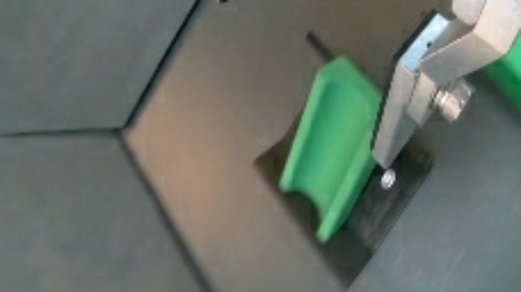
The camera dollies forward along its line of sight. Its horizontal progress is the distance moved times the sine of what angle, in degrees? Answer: 27
